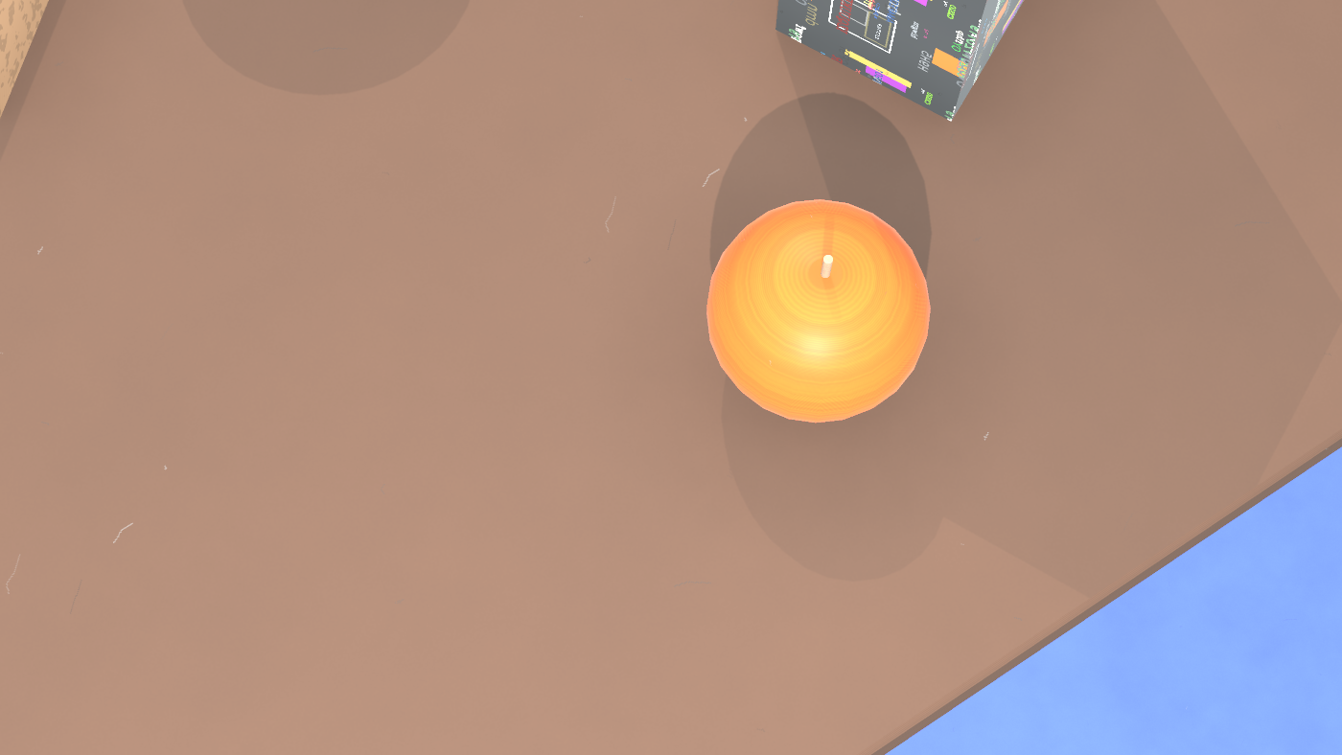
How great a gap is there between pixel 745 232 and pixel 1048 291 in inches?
3.88

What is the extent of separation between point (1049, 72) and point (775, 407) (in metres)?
0.15

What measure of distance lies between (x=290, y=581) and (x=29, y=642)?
0.238 ft

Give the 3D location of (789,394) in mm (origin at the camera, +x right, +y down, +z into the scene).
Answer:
(32, 4, 587)

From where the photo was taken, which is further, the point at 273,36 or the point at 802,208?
the point at 273,36

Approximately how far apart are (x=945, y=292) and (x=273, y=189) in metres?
0.20

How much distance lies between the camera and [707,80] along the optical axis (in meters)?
0.66

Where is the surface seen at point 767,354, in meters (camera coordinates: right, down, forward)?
(0.025, -0.006, 0.583)

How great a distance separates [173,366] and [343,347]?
0.05 metres

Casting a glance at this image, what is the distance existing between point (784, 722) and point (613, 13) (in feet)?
0.72

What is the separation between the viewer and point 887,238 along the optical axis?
591 mm

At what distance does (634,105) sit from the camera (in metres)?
0.66

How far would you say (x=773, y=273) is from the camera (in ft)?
1.91

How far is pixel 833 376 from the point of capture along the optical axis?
581mm

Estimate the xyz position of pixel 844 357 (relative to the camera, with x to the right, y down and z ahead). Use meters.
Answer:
(0.046, -0.005, 0.579)

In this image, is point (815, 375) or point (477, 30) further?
point (477, 30)

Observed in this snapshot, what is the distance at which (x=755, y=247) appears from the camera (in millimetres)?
588

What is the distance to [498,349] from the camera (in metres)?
0.63

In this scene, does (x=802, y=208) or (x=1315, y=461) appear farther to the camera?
(x=1315, y=461)

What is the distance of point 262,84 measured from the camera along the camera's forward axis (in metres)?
0.66

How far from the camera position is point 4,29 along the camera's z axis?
2.099ft
